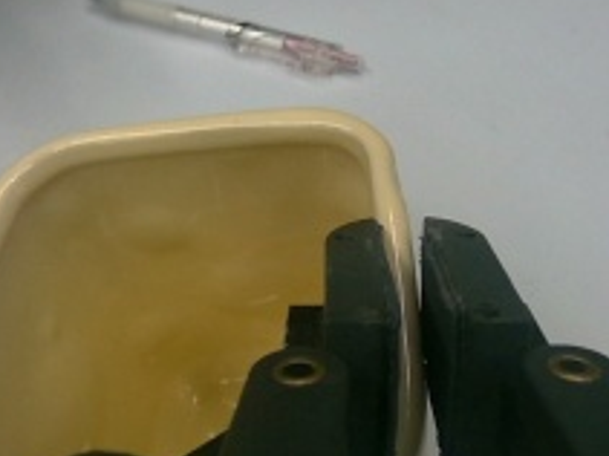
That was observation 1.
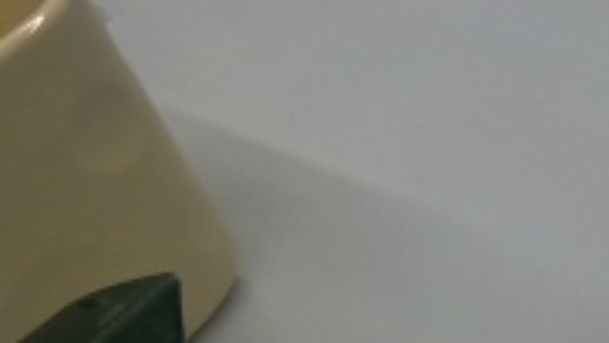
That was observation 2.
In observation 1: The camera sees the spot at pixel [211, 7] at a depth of 0.330 m.
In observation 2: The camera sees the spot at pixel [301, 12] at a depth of 0.349 m.
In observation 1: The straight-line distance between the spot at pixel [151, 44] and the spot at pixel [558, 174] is 0.203 m.
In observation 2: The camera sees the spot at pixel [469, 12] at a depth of 0.317 m.
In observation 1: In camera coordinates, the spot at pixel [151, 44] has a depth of 0.317 m.
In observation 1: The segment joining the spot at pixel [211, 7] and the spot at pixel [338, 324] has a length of 0.288 m.
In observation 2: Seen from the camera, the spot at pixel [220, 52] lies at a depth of 0.343 m.
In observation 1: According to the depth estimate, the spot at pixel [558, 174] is 0.247 m from the camera.
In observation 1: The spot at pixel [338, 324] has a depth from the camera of 0.076 m.
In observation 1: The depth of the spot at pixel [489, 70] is 0.282 m.
